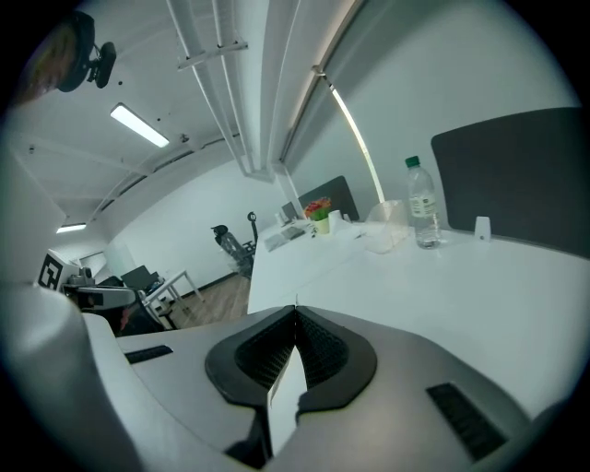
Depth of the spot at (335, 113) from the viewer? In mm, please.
~738 millimetres

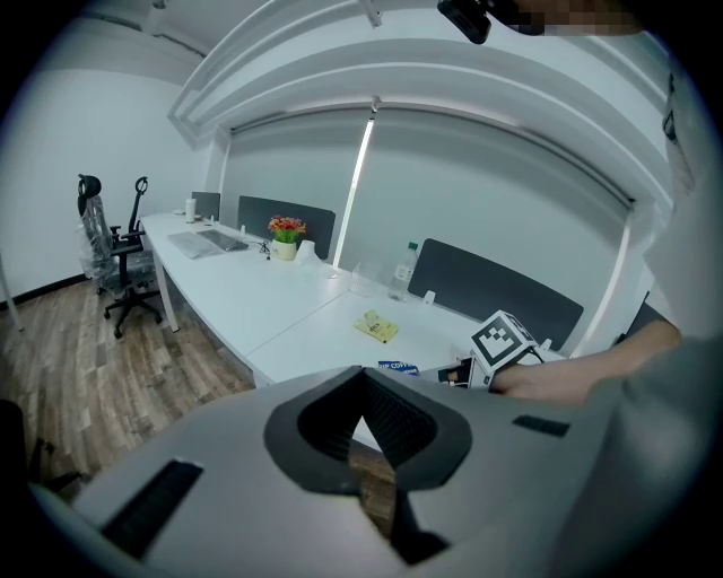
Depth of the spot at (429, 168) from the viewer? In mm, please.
~781 millimetres

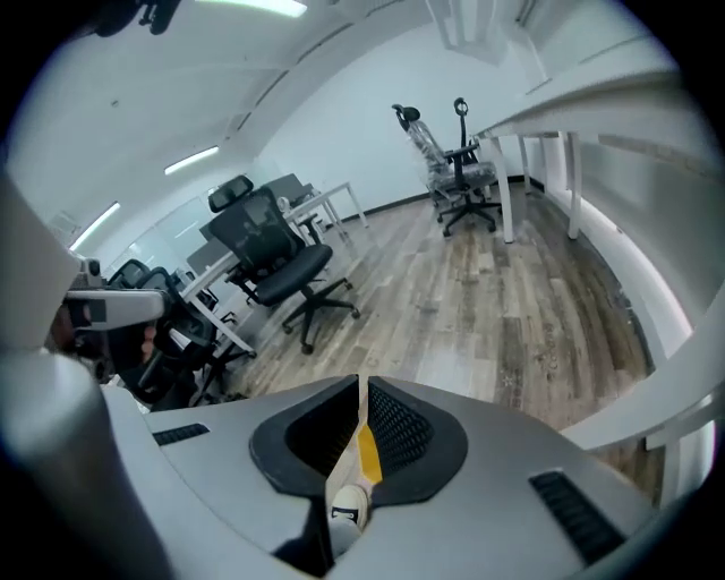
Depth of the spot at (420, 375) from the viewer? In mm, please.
~648 millimetres

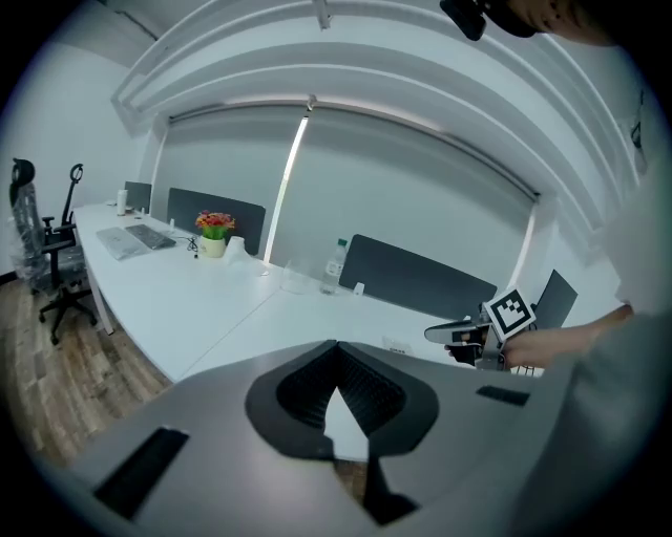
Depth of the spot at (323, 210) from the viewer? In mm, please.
~921 millimetres

